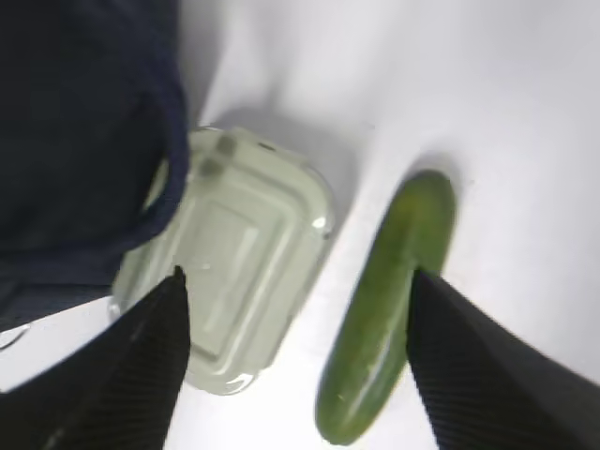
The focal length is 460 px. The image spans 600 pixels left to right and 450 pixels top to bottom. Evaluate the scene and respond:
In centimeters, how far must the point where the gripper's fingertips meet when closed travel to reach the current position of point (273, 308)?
13.6

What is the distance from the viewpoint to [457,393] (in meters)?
0.090

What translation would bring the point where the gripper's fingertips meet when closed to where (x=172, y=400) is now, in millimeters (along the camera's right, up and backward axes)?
(-29, -19, 14)

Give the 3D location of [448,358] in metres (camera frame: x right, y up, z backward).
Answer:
(0.030, -0.031, -0.094)

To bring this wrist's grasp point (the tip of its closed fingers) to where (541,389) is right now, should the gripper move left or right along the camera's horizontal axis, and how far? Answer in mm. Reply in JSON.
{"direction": "right", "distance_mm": 38}

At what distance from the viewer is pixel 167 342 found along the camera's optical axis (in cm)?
10.2

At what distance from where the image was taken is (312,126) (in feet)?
0.960

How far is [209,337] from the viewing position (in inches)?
10.32

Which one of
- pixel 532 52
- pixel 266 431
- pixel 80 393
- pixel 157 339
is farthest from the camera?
pixel 266 431

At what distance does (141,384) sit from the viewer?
0.088 metres

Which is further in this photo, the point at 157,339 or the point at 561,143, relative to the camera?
the point at 561,143

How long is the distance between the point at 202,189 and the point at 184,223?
22 mm

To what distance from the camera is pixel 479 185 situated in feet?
0.895

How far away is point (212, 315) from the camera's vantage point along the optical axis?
0.260 m

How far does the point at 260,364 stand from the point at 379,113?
0.164 m

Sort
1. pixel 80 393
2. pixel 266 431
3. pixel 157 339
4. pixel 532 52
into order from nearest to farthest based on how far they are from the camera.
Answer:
pixel 80 393 < pixel 157 339 < pixel 532 52 < pixel 266 431

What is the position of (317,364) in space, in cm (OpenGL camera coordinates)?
(1.0, -10.6, -31.3)

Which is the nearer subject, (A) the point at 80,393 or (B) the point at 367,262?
(A) the point at 80,393

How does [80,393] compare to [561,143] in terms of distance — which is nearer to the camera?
[80,393]

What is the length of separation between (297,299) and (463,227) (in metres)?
0.110

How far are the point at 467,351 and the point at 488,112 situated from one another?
0.213 m

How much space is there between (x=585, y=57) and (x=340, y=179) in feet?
0.490

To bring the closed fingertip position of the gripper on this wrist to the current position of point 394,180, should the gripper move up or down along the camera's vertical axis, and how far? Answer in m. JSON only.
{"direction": "up", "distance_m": 0.043}

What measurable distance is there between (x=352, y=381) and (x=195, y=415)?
0.465 ft

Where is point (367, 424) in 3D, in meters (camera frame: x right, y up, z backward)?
(0.039, -0.128, -0.273)

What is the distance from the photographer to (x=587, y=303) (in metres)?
0.268

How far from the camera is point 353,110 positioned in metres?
0.285
